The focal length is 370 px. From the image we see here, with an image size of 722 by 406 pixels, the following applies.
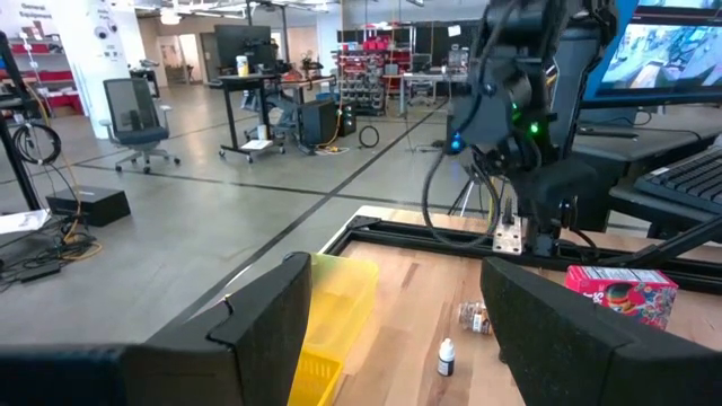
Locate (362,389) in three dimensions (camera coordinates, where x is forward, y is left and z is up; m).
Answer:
(0.426, 0.002, -0.215)

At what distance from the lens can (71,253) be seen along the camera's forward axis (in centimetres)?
242.3

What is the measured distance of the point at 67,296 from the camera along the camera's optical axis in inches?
79.70

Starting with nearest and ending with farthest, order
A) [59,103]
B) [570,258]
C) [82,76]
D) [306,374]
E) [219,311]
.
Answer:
[219,311]
[306,374]
[570,258]
[82,76]
[59,103]

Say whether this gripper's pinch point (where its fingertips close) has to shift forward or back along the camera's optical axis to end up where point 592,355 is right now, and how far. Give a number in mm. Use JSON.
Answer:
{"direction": "back", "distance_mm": 48}

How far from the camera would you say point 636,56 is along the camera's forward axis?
0.798 m

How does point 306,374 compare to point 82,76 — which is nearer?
point 306,374

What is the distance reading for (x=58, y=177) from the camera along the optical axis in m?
3.595

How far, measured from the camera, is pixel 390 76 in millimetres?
5435

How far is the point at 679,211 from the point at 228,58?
151.34 inches

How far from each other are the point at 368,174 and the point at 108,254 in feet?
7.506

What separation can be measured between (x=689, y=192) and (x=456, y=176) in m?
2.877

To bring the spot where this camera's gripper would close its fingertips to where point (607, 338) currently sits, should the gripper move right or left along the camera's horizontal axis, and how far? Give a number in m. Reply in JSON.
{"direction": "right", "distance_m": 0.030}

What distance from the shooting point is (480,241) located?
695 millimetres

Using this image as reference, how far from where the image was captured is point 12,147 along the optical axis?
249.8 cm

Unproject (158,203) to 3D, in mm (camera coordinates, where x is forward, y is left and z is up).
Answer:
(3193, 1808, 24)

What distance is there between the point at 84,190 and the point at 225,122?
9.847 feet

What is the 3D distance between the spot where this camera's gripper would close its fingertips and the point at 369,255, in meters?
0.599

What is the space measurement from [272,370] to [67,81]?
24.822ft

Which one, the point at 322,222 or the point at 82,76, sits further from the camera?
the point at 82,76

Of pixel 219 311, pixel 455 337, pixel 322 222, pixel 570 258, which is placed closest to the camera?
pixel 219 311

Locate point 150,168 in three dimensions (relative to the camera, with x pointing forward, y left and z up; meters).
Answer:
(4.057, 2.388, 0.421)

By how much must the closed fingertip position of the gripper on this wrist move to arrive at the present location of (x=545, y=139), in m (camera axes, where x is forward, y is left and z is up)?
(0.306, -0.197, 0.096)

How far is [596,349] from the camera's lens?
61 mm

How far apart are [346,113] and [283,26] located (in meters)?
1.443

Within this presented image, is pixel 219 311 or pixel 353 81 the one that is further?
pixel 353 81

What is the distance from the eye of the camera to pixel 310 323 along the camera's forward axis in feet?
1.742
